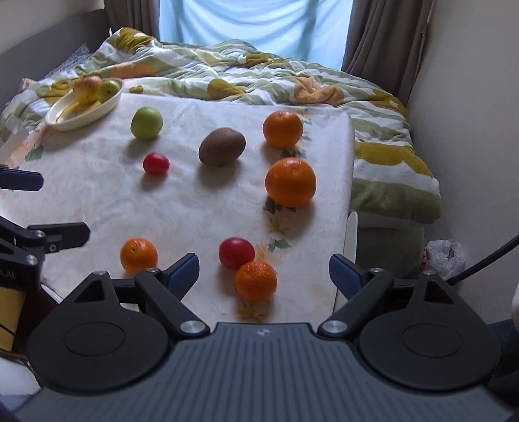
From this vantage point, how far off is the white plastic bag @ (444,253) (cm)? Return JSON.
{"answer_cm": 53.5}
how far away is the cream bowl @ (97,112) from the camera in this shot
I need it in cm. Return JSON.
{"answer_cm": 34.5}
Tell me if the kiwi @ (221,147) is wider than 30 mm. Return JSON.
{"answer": true}
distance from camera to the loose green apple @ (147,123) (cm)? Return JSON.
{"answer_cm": 31.2}
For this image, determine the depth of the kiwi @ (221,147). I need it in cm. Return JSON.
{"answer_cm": 28.5}
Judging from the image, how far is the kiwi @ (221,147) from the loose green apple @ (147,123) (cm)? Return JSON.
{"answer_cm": 13.1}
